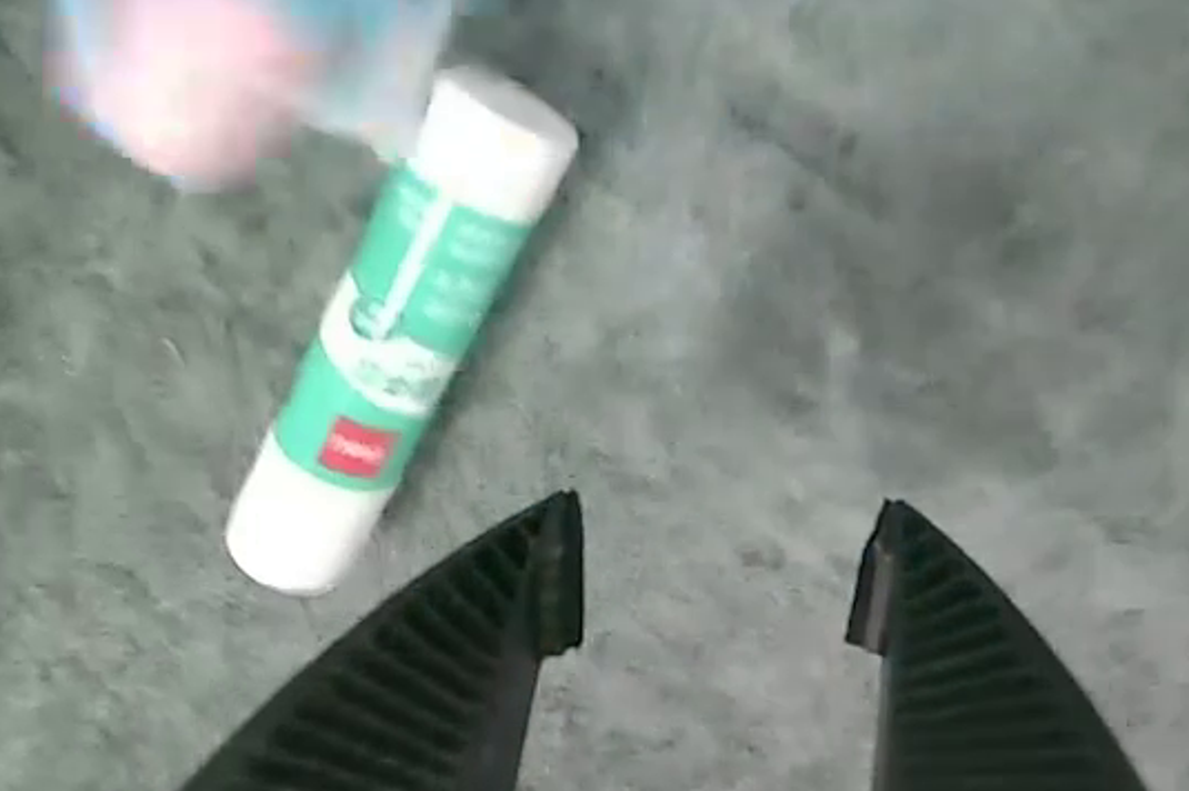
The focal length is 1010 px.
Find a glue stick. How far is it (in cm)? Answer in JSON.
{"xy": [401, 341], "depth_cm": 13.7}
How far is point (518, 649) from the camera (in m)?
0.108
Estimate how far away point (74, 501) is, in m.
0.171
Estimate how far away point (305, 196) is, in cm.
14.7
